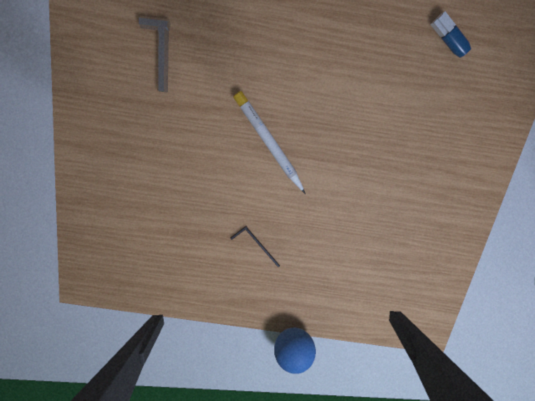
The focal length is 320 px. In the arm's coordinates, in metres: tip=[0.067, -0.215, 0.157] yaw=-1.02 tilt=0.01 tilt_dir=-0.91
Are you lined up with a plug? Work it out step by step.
Plug: at (451, 35)
Where the gripper would land: (271, 204)
Gap right in the picture ≈ 0.156 m
Gap up in the picture ≈ 0.148 m
Picture right, in the arm's axes = (cos(yaw), sin(yaw)) = (cos(-1.02), sin(-1.02)) = (0.523, -0.852)
Picture up, in the arm's axes = (-sin(yaw), cos(yaw)) = (0.852, 0.523)
Move = gap right · picture right + gap up · picture up = 0.156 · (0.523, -0.852) + 0.148 · (0.852, 0.523) = (0.208, -0.056) m
Target = tip + move = (0.067, -0.215) + (0.208, -0.056) = (0.275, -0.271) m
Length of the move = √(0.208² + (-0.056)²) = 0.215 m
Lined up (within 0.02 m)? 0.215 ≥ 0.02, so no
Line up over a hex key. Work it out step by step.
Hex key: at (257, 241)
Where the gripper would land: (271, 204)
Gap right in the picture ≈ -0.016 m
Gap up in the picture ≈ -0.039 m
Picture right, in the arm's axes = (cos(yaw), sin(yaw)) = (cos(-1.02), sin(-1.02)) = (0.523, -0.852)
Picture up, in the arm's axes = (-sin(yaw), cos(yaw)) = (0.852, 0.523)
Move = gap right · picture right + gap up · picture up = -0.016 · (0.523, -0.852) + (-0.039) · (0.852, 0.523) = (-0.042, -0.007) m
Target = tip + move = (0.067, -0.215) + (-0.042, -0.007) = (0.025, -0.222) m
Length of the move = √((-0.042)² + (-0.007)²) = 0.043 m
Lined up before moving (within 0.02 m)? 0.043 ≥ 0.02, so no
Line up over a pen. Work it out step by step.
Pen: at (267, 138)
Where the gripper would land: (271, 204)
Gap right in the picture ≈ -0.002 m
Gap up in the picture ≈ 0.067 m
Picture right, in the arm's axes = (cos(yaw), sin(yaw)) = (cos(-1.02), sin(-1.02)) = (0.523, -0.852)
Picture up, in the arm's axes = (-sin(yaw), cos(yaw)) = (0.852, 0.523)
Move = gap right · picture right + gap up · picture up = -0.002 · (0.523, -0.852) + 0.067 · (0.852, 0.523) = (0.056, 0.037) m
Target = tip + move = (0.067, -0.215) + (0.056, 0.037) = (0.123, -0.178) m
Length of the move = √(0.056² + 0.037²) = 0.067 m
Lined up before moving (within 0.02 m)? 0.067 ≥ 0.02, so no
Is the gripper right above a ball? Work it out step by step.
Ball: at (294, 350)
Where the gripper would land: (271, 204)
Gap right in the picture ≈ 0.019 m
Gap up in the picture ≈ -0.145 m
Picture right, in the arm's axes = (cos(yaw), sin(yaw)) = (cos(-1.02), sin(-1.02)) = (0.523, -0.852)
Picture up, in the arm's axes = (-sin(yaw), cos(yaw)) = (0.852, 0.523)
Move = gap right · picture right + gap up · picture up = 0.019 · (0.523, -0.852) + (-0.145) · (0.852, 0.523) = (-0.114, -0.092) m
Target = tip + move = (0.067, -0.215) + (-0.114, -0.092) = (-0.047, -0.307) m
Length of the move = √((-0.114)² + (-0.092)²) = 0.146 m
Lined up (within 0.02 m)? 0.146 ≥ 0.02, so no
